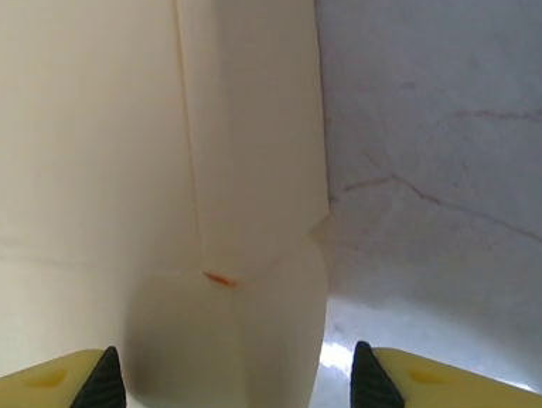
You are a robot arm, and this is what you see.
So how far is the spot at pixel (64,102) from the spot at pixel (150,233)? Report lengths in cm. Use a full sentence. The distance of the spot at pixel (64,102) from the spot at pixel (150,233) is about 2.7 cm.
How far back from the lens is the spot at pixel (152,247)? Report lengths in cm. Use a full sentence. From where the picture was taken, the spot at pixel (152,247) is about 9.0 cm away.
If I'm looking through this camera, how far away is the spot at pixel (150,233)? Report lengths in cm. Use a full sentence. In this image, the depth of the spot at pixel (150,233) is roughly 8.9 cm.
How far away does the spot at pixel (215,172) sit from the point where this was shot? Report lengths in cm. Use a full sentence. From the viewpoint of this photo, the spot at pixel (215,172) is 8.2 cm away.
